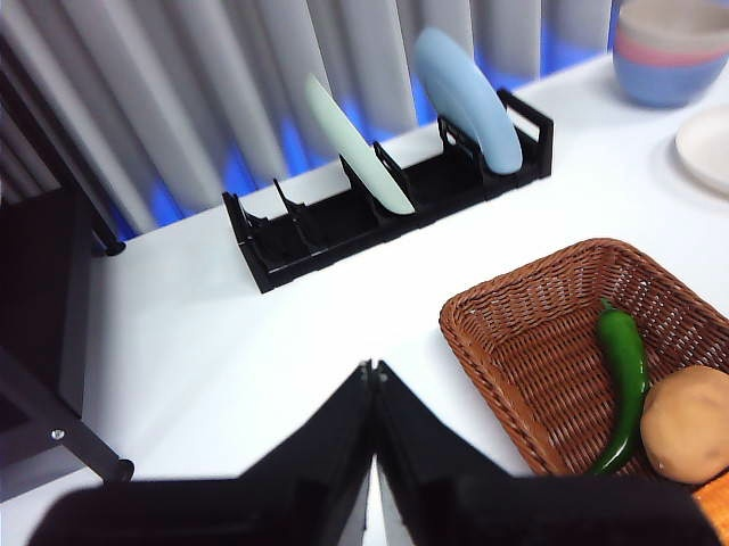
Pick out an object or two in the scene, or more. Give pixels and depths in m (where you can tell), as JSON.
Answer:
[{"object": "cucumber", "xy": [623, 380], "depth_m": 0.424}, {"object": "corn", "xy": [717, 501]}]

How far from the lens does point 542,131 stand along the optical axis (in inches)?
24.91

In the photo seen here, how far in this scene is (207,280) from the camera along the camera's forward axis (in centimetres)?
66.2

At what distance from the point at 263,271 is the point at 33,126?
32.7cm

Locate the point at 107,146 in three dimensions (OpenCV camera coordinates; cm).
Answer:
(-35.5, -17.1, 69.4)

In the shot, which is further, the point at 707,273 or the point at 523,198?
the point at 523,198

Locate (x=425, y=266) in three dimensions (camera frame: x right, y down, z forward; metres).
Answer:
(0.061, -0.008, 0.602)

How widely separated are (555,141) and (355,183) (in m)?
0.29

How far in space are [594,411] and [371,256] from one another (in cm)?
30.5

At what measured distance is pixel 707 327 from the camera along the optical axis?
0.41 m

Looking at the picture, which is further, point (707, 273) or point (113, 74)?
point (113, 74)

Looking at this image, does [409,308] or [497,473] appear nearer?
[497,473]

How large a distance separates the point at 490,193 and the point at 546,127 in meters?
0.10

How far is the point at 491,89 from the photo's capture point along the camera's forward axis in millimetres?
535

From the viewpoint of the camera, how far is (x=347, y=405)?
10.2 centimetres

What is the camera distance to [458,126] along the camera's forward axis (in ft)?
2.11

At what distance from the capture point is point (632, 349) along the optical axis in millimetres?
434

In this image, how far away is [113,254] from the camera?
0.74 m
